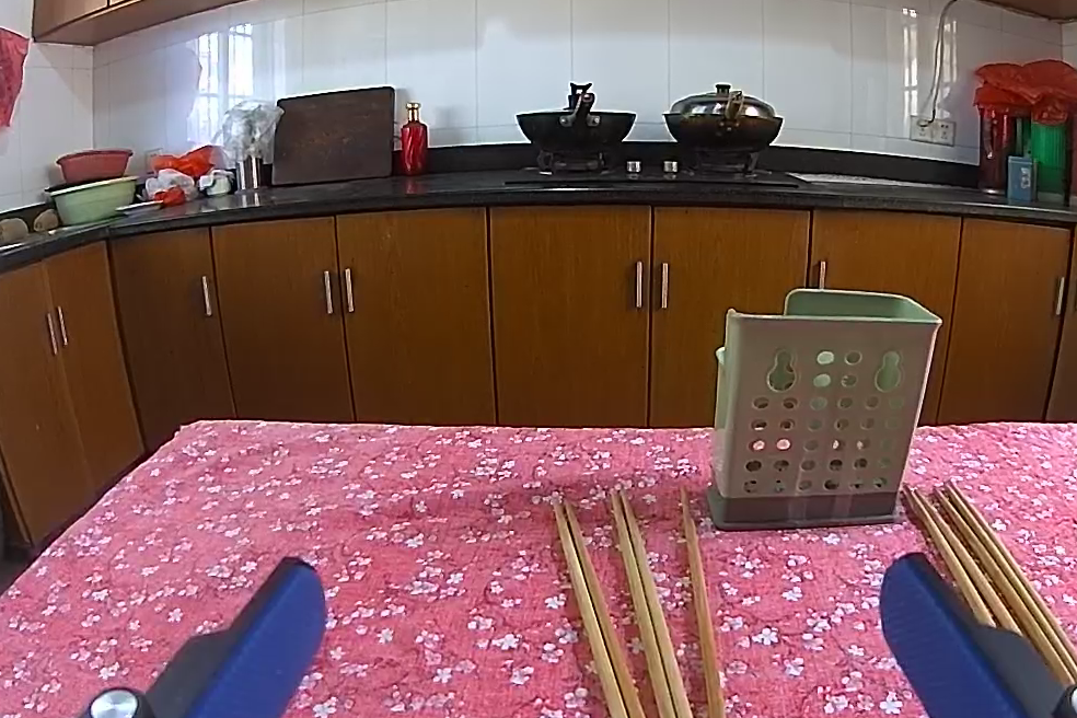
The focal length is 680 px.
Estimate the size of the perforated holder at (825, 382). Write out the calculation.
Real size ≈ 15.3 cm
Opposite edges: (815, 526), (833, 291)
Size in the image = √((833 − 815)² + (526 − 291)²) = 236 px
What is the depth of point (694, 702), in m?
0.277
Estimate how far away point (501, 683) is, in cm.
28.5
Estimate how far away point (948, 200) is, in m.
1.510
